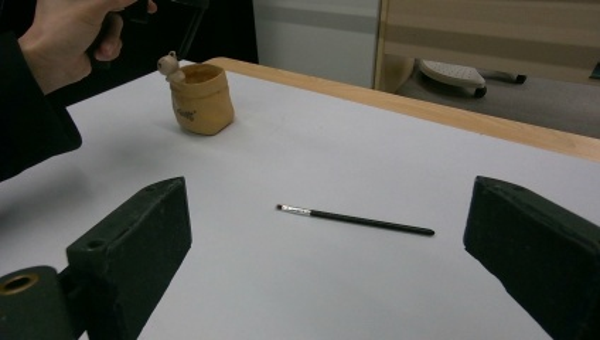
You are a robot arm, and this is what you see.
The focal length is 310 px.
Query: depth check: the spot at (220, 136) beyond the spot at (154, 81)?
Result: no
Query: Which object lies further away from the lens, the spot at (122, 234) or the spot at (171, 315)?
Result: That would be the spot at (171, 315).
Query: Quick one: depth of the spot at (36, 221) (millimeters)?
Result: About 315 millimetres from the camera.
